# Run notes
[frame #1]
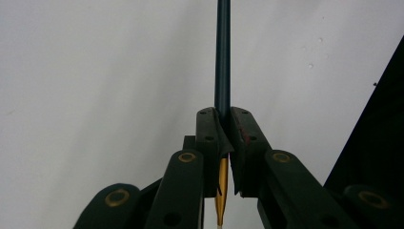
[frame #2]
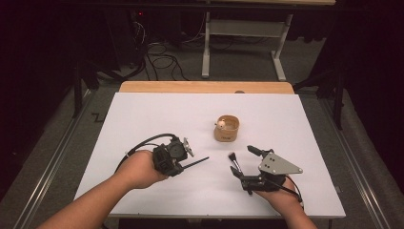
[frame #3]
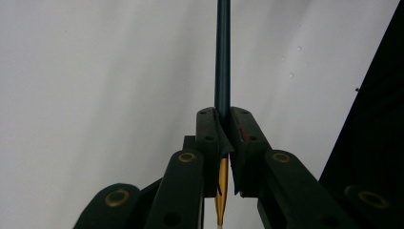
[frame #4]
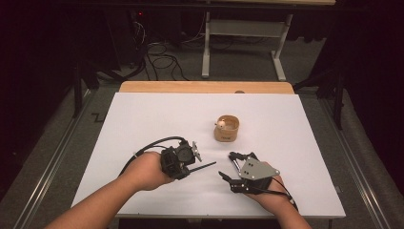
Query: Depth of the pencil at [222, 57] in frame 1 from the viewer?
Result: 8.8 cm
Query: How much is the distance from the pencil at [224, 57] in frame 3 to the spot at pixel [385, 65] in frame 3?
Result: 21.5 cm
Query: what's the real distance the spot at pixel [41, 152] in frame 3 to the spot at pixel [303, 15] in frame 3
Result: 26.5 cm
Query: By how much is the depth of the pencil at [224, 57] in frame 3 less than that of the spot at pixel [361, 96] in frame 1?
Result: 8.8 cm
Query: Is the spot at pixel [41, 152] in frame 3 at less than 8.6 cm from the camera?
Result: No
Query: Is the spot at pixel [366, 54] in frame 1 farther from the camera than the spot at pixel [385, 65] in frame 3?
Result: No
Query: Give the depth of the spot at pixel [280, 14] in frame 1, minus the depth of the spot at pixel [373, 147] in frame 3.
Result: -5.3 cm
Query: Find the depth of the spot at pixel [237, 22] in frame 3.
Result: 17.5 cm
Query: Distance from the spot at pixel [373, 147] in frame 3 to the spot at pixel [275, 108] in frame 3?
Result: 14.6 cm
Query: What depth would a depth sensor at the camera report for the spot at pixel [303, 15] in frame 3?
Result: 17.2 cm
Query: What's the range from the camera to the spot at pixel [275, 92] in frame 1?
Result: 17.9 cm
